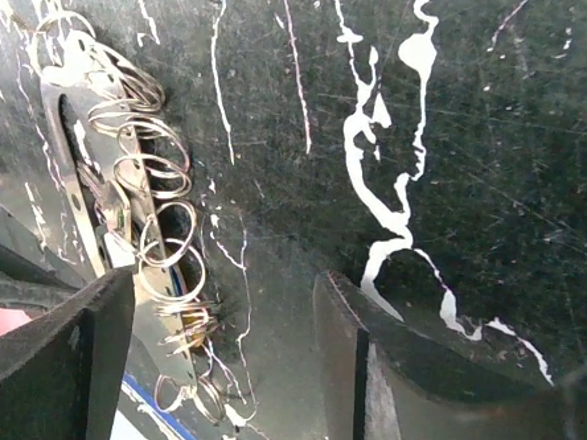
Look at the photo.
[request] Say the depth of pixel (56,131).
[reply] That's 225 millimeters.
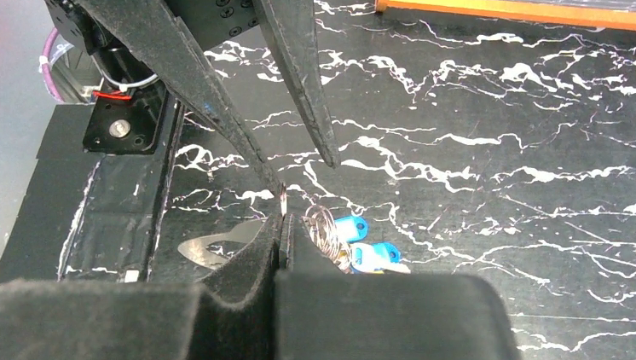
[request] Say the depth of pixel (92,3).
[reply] That's 97 millimeters.
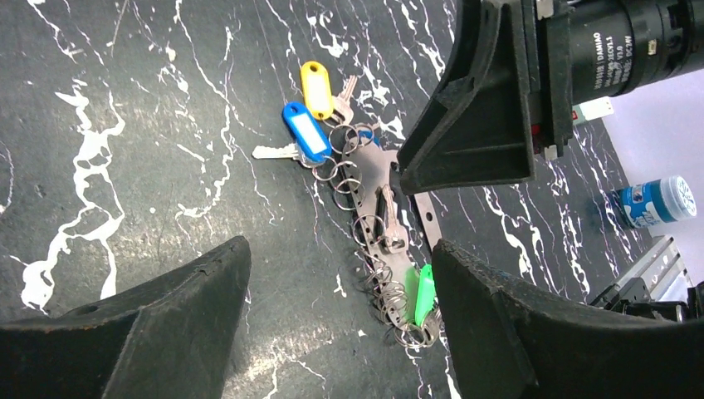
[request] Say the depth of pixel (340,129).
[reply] That's 281 millimeters.
